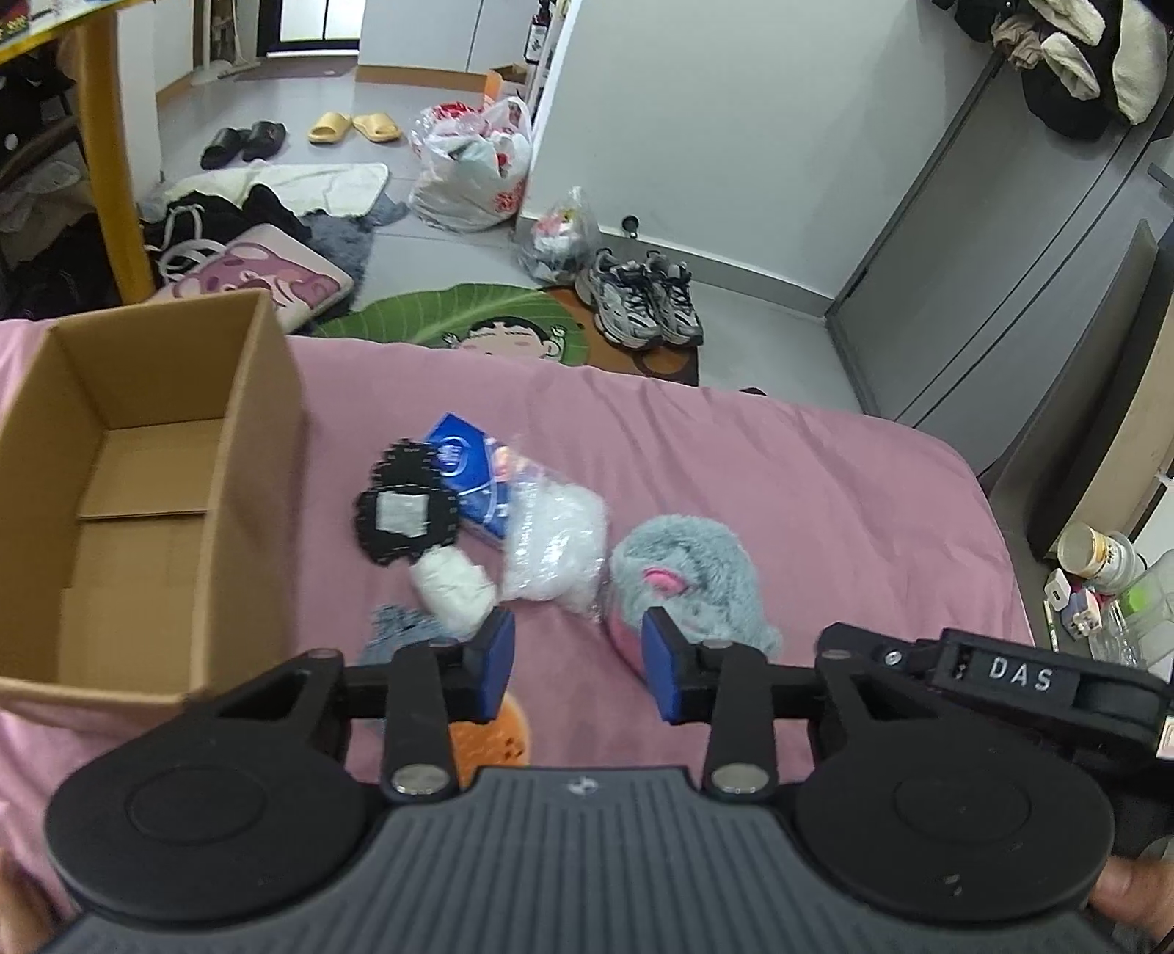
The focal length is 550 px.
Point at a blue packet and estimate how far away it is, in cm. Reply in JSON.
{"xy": [475, 465], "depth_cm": 28.2}
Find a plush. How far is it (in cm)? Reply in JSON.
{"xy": [690, 568], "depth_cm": 24.5}
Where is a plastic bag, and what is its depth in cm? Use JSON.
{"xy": [564, 240], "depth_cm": 101.9}
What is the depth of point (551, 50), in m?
0.98
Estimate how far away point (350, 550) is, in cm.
25.9
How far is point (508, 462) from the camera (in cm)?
28.9
